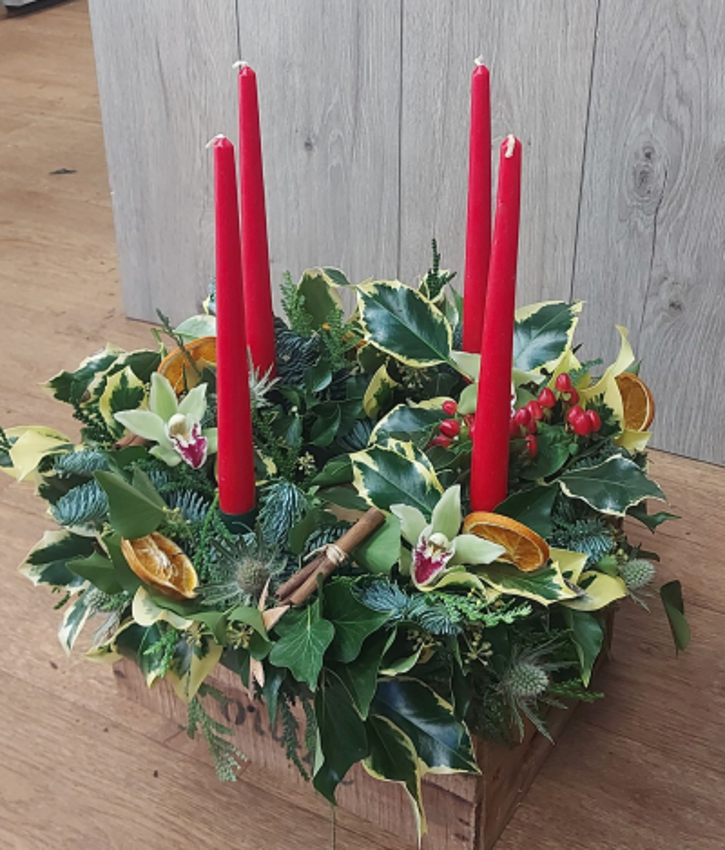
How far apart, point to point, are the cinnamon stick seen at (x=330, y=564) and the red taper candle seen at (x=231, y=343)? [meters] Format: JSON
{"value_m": 0.146}
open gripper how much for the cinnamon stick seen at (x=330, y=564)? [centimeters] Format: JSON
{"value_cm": 1.1}
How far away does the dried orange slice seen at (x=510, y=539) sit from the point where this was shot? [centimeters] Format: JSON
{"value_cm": 100.4}
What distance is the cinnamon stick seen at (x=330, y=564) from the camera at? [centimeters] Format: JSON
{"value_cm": 99.6}
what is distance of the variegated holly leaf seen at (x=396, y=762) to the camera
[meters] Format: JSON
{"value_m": 1.018}
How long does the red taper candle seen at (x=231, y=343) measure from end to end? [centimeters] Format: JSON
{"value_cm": 22.5}
